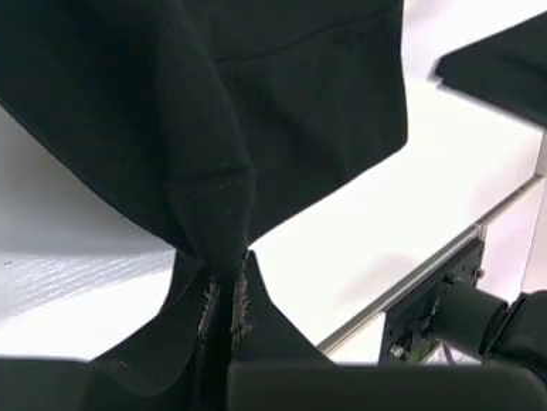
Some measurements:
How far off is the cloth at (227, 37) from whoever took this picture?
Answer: Its depth is about 25.0 cm.
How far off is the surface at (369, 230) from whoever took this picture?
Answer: Its depth is about 41.9 cm.
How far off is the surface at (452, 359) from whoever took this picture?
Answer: Its depth is about 61.2 cm.
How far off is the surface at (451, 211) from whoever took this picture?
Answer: Its depth is about 53.6 cm.
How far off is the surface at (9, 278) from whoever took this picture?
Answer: Its depth is about 21.0 cm.
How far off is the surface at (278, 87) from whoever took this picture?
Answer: Its depth is about 28.2 cm.
